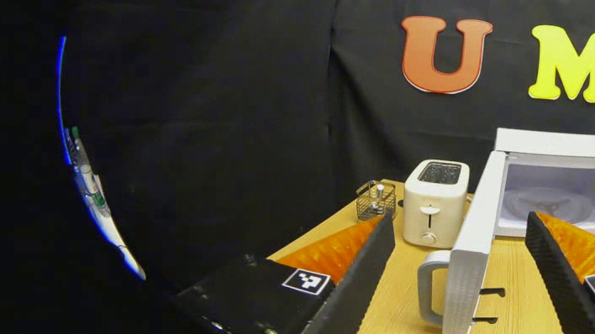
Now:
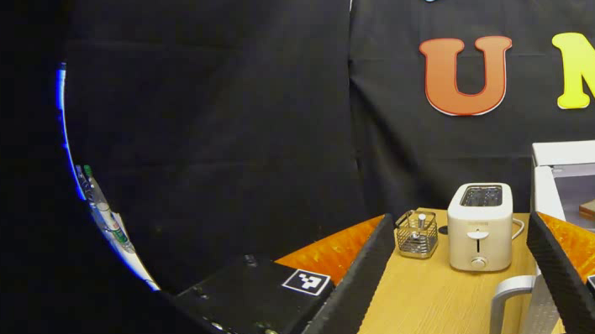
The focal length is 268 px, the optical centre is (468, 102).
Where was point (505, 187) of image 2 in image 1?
[464, 167]
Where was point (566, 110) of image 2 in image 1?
[536, 99]
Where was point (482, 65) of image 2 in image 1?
[461, 47]
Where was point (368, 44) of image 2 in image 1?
[353, 15]
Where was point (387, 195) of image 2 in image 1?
[354, 165]
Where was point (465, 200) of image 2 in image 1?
[424, 176]
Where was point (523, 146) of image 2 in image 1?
[488, 129]
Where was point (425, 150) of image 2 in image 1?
[394, 123]
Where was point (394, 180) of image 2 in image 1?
[362, 150]
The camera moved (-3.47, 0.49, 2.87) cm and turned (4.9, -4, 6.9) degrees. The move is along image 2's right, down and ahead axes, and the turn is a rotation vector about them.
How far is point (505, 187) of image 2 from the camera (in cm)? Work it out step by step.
Same point in image 1: (464, 167)
Lens distortion: too large to triangulate
Estimated depth ≈ 55.6 cm
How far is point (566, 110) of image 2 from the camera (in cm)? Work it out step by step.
Same point in image 1: (536, 99)
Lens distortion: small
Without the rotation = (536, 99) rotated by (-4.9, 4, -6.9) degrees = (557, 113)
Parallax in x = 557 − 566 = -9 px, too small to triangulate
Estimated depth ≈ 83.0 cm
